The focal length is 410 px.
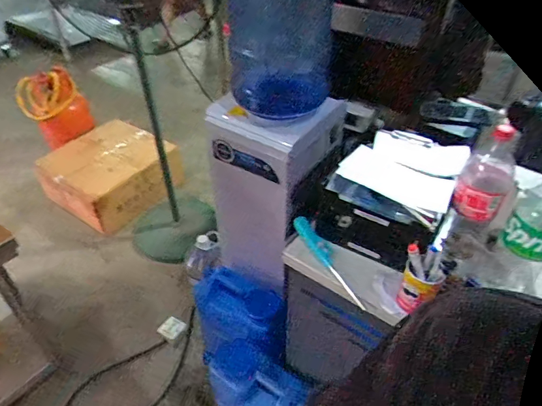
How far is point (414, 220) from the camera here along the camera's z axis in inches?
31.12

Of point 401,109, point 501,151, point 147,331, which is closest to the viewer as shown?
point 501,151

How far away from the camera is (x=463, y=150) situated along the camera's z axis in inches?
35.25

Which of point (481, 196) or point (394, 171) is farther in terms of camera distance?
point (394, 171)

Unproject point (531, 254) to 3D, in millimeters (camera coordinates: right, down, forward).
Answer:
(443, 88, 704)

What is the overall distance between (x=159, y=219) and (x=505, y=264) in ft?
6.075

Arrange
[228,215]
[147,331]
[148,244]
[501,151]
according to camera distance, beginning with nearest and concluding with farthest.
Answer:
[501,151], [228,215], [147,331], [148,244]

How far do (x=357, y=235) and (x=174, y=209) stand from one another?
1599mm

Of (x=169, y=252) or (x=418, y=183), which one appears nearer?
(x=418, y=183)

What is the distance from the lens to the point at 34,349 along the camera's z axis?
1.741 meters

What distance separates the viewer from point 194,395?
1646mm

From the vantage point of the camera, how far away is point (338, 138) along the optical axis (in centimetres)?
121.0

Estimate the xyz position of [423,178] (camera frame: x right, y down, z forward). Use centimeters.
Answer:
(34.1, -5.5, 92.8)

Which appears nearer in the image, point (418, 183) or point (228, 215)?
point (418, 183)

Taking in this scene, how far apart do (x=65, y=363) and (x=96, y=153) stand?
1.297 m

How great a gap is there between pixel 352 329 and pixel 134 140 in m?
2.139

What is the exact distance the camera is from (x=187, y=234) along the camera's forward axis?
2309 mm

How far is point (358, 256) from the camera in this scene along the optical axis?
0.924 metres

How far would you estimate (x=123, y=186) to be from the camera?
2338 mm

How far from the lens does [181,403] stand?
162.8cm

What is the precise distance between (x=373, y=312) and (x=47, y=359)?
1.546 meters

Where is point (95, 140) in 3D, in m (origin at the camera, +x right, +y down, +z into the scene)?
(-1.091, -0.388, 2.581)

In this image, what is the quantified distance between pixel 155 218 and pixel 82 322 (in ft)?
2.231
